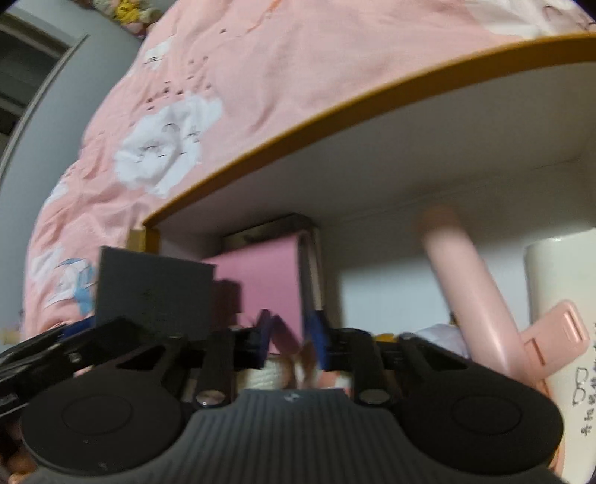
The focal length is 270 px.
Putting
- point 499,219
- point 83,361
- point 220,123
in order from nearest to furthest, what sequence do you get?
point 83,361, point 499,219, point 220,123

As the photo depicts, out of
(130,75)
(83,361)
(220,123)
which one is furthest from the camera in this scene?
(130,75)

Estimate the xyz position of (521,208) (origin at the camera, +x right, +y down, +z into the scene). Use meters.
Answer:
(0.138, -0.027, 0.127)

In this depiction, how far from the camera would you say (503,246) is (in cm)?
13.3

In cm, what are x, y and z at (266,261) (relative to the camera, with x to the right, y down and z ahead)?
(-1.5, 0.5, 17.6)

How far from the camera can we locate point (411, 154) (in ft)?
0.378

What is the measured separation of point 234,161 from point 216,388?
0.313ft

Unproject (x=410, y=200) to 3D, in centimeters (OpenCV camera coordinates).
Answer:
(7.8, -3.4, 17.1)

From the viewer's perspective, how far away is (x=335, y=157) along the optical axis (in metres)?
0.119

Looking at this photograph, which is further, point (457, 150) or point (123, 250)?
point (123, 250)

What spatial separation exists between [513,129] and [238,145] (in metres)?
0.204

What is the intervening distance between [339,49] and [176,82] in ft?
1.275

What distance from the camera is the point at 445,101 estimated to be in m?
0.077

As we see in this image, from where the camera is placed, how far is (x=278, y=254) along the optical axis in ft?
0.564

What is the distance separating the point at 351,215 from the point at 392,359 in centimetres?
13.6

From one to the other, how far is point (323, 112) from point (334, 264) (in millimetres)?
135

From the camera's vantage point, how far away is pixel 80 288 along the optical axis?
341mm

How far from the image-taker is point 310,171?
0.132 metres

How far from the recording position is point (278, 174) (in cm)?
13.4

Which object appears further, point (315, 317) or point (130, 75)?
point (130, 75)

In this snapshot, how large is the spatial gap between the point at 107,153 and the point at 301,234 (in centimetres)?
55.1

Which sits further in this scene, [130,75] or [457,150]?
[130,75]

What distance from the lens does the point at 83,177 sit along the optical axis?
498mm
